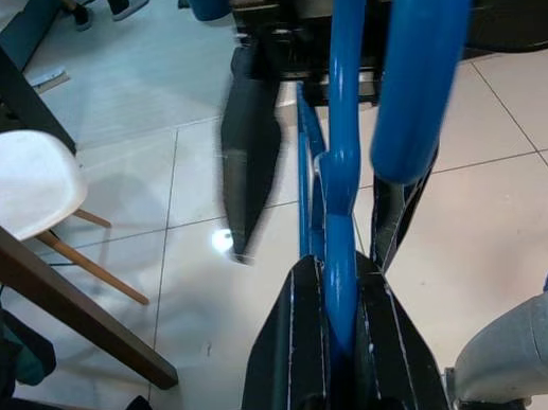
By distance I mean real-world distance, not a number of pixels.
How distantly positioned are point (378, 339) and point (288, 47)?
121mm

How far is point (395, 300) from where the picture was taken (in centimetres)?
8.1

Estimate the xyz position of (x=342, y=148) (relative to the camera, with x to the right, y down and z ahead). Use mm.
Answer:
(15, -13, 93)

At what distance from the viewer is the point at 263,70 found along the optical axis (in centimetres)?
16.2

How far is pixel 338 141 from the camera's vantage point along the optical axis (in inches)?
3.68

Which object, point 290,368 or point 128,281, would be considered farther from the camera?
point 128,281

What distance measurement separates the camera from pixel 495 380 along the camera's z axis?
45.2cm

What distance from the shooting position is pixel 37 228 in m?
0.750

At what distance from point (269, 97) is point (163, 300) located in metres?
1.058

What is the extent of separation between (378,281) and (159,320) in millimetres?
1095

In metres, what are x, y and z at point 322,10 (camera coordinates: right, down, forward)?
(0.017, -0.068, 0.147)

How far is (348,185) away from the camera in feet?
0.305

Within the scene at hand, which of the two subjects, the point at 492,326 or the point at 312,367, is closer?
the point at 312,367

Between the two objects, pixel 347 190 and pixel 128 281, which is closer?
pixel 347 190

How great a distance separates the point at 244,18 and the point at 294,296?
4.43 inches

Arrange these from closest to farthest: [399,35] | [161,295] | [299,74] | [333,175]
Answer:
[399,35], [333,175], [299,74], [161,295]

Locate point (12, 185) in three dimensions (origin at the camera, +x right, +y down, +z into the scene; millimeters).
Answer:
(-481, -36, 799)

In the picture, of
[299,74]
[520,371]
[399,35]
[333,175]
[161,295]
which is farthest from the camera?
[161,295]

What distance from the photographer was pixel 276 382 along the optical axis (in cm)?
6.6

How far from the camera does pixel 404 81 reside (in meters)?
0.061

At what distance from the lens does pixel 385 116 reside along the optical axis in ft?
0.216

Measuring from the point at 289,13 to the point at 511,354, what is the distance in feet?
1.377

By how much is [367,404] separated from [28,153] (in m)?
0.930
